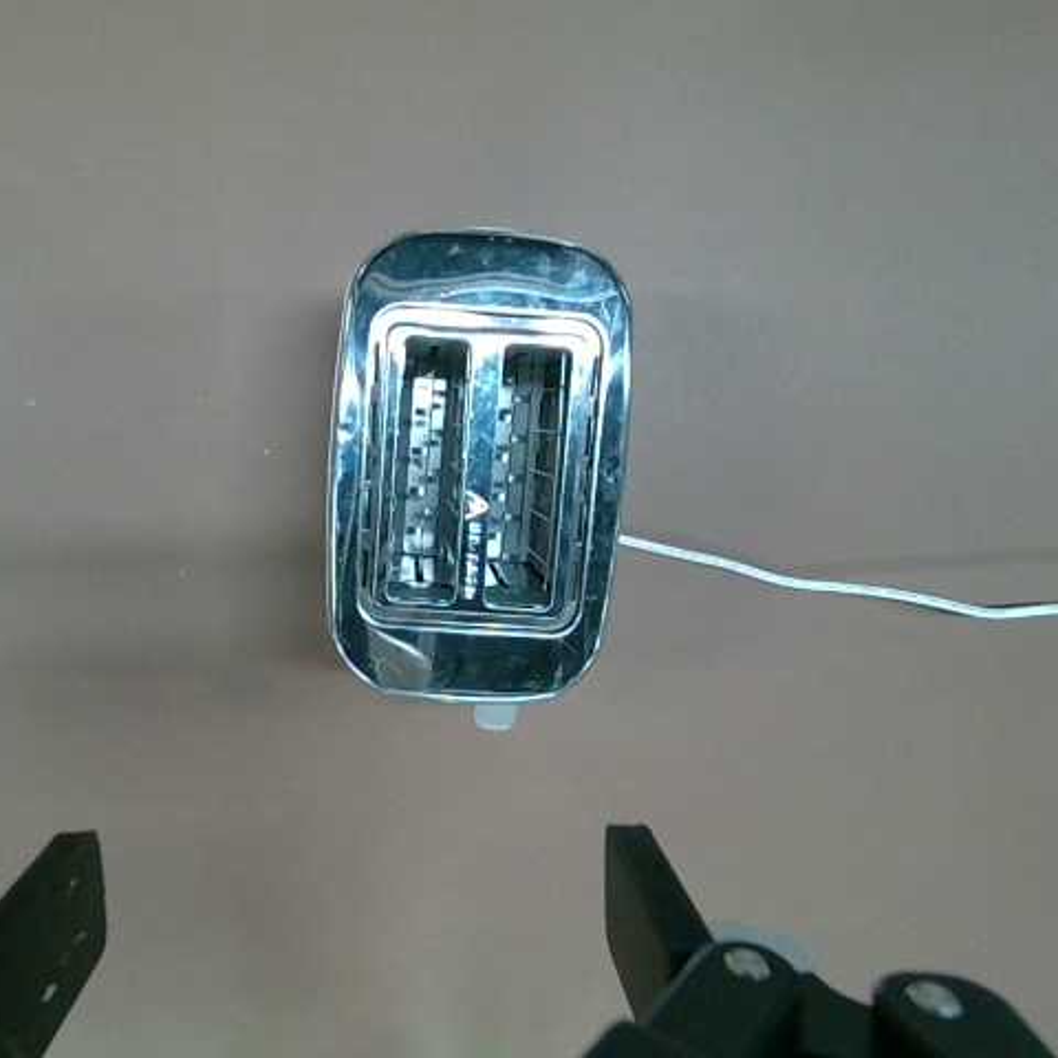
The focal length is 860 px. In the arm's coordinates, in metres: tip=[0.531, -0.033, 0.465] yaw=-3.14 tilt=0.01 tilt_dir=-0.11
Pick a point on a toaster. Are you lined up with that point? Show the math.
Toaster: at (477, 461)
Spot straight below the gripper: (393, 579)
Gap right in the picture: about 0.045 m
Gap up in the picture: about 0.063 m
Picture right, in the arm's axes = (cos(yaw), sin(yaw)) = (cos(-3.14), sin(-3.14)) = (-1.000, -0.002)
Picture up, in the arm's axes = (-sin(yaw), cos(yaw)) = (0.002, -1.000)
Move = gap right * picture right + gap up * picture up = 0.045 * (-1.000, -0.002) + 0.063 * (0.002, -1.000) = (-0.045, -0.063) m
New position = tip + move = (0.531, -0.033) + (-0.045, -0.063) = (0.486, -0.096) m
Distance to move = sqrt((-0.045)^2 + (-0.063)^2) = 0.077 m
Lined up (within 0.02 m)? 0.077 >= 0.02, so no
